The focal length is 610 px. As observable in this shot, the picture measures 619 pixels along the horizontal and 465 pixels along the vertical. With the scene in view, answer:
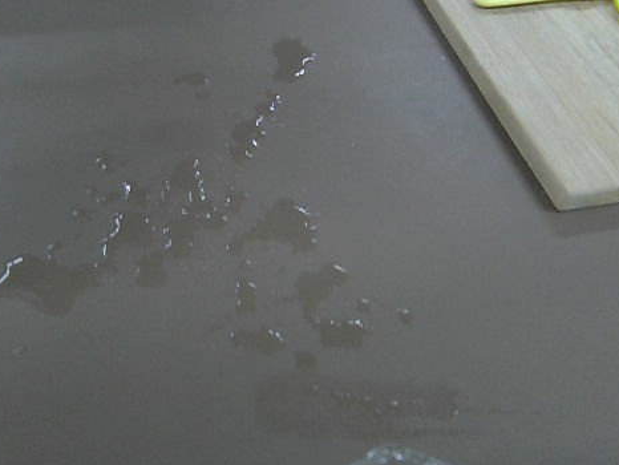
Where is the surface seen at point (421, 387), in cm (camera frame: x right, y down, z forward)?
(5.5, 7.6, 30.2)

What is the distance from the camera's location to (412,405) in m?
0.295

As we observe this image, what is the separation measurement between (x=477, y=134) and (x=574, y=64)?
107mm

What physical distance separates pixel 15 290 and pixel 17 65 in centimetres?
20.9

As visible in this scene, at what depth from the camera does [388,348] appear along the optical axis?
1.035 ft

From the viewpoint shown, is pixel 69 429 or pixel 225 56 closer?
pixel 69 429

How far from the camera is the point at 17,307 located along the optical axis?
1.071 ft

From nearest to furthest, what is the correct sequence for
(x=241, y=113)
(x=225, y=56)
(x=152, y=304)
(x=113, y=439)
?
(x=113, y=439), (x=152, y=304), (x=241, y=113), (x=225, y=56)

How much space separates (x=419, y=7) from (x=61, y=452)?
0.445 metres

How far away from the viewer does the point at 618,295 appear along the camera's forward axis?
13.39 inches

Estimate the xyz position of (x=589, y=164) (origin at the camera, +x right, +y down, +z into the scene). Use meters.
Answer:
(0.180, -0.044, 0.385)

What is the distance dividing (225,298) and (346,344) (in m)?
0.070

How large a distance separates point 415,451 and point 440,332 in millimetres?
66

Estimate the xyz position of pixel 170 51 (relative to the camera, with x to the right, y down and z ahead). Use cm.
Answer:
(-10.7, -14.1, 48.1)

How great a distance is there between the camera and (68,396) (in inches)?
11.61

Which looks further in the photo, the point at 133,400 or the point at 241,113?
the point at 241,113

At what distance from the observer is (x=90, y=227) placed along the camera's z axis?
36.2 centimetres

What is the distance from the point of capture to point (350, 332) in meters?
0.321

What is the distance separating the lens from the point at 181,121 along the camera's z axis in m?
0.427

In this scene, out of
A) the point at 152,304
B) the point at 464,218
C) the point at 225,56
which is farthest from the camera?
the point at 225,56

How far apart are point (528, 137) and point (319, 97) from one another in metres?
0.150

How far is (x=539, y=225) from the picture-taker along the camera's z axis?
373 mm

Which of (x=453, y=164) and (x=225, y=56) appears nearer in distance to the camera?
(x=453, y=164)
